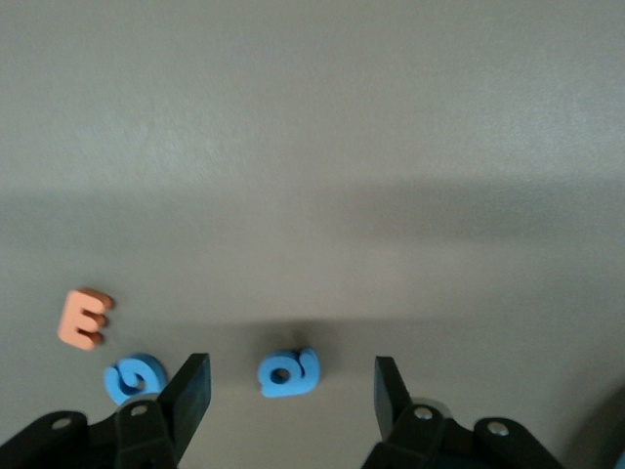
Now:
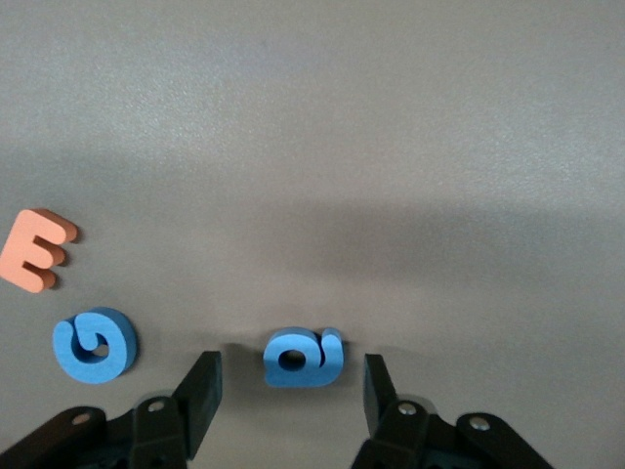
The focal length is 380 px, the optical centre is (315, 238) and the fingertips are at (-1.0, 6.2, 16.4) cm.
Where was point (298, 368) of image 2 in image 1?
[285, 381]
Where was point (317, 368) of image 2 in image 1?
[300, 380]
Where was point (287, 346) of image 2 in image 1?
[274, 366]
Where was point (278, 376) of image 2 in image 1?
[272, 388]
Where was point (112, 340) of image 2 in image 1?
[147, 377]
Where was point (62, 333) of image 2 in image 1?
[111, 376]
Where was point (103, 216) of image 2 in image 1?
[127, 284]
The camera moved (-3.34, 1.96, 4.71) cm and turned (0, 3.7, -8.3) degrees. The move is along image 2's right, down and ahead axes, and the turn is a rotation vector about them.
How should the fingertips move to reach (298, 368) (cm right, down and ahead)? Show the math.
In image 1: (285, 381)
Lens distortion: small
Corrected for the turn = (285, 381) rotated by (0, -3.7, 8.3) degrees = (240, 375)
Disparity in x = 240 - 298 = -58 px
Pixels from centre = 240 - 315 = -75 px
Depth = (focal length * move right - pixels from centre * move ahead) / disparity = (380 * (-3.34) - (-75) * 4.71) / (-58) = (-1269.2 - (-353.25)) / (-58) = -915.95 / (-58) = 15.8 cm
Right of the camera = (x - centre x) * depth / focal length = (298 - 315) * 15.8 / 380 = -0.7 cm
Down from the camera = (y - centre y) * depth / focal length = (368 - 238) * 15.8 / 380 = 5.4 cm
Offset = (right, down, depth) - fingertips = (-0.7, 5.4, 15.8) - (-1.0, 6.2, 16.4) = (0.3, -0.8, -0.6) cm
Is that point where the fingertips would close? yes
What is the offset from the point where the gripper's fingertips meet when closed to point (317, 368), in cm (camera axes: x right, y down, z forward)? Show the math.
In image 1: (300, 380)
Lens distortion: small
Corrected for the turn = (300, 380) rotated by (0, -3.7, 8.3) degrees = (255, 375)
Disparity in x = 255 - 317 = -62 px
Pixels from centre = 255 - 315 = -60 px
Depth = (focal length * move right - pixels from centre * move ahead) / disparity = (380 * (-3.34) - (-60) * 4.71) / (-62) = (-1269.2 - (-282.6)) / (-62) = -986.6 / (-62) = 15.9 cm
Right of the camera = (x - centre x) * depth / focal length = (317 - 315) * 15.9 / 380 = 0.1 cm
Down from the camera = (y - centre y) * depth / focal length = (368 - 238) * 15.9 / 380 = 5.4 cm
Offset = (right, down, depth) - fingertips = (0.1, 5.4, 15.9) - (-1.0, 6.2, 16.4) = (1.1, -0.8, -0.5) cm
Is that point where the fingertips would close? yes
